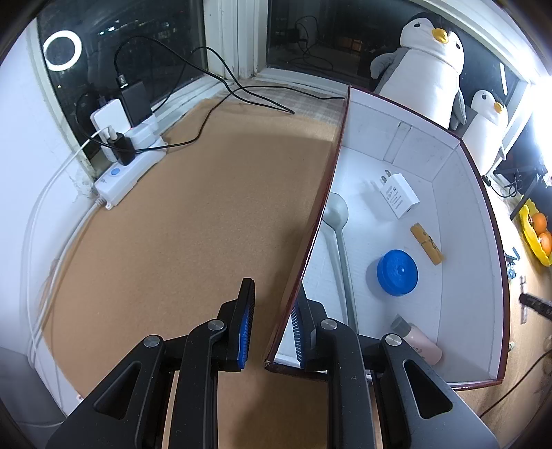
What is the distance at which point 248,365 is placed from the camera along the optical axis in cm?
15.4

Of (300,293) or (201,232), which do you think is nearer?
(300,293)

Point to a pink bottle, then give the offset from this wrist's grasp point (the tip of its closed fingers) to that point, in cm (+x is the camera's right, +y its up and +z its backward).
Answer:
(416, 341), offset (13.9, -7.2, -1.8)

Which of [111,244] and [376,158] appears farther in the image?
[376,158]

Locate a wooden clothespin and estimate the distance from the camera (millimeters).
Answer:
(425, 244), 211 millimeters

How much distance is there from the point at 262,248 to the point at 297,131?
0.701ft

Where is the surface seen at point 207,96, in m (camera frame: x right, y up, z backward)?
(-0.141, 0.290, -0.380)

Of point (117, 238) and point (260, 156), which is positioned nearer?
point (117, 238)

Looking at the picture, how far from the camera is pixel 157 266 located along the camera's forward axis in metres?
0.20

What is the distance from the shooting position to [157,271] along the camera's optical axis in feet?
0.63

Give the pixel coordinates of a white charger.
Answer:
(397,195)

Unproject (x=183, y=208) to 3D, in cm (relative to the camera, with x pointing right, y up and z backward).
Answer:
(-10.3, 2.6, -23.2)

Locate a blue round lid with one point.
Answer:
(396, 272)

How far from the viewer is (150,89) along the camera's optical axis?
0.29 meters

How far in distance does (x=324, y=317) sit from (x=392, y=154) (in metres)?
0.30

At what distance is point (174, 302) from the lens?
0.582ft

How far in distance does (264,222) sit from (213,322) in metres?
0.15

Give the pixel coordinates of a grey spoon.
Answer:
(340, 239)

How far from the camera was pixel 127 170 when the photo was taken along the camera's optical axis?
0.23 metres

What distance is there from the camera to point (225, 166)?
26.8 cm

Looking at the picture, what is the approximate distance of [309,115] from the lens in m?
0.35

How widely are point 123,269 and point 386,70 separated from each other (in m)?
0.52
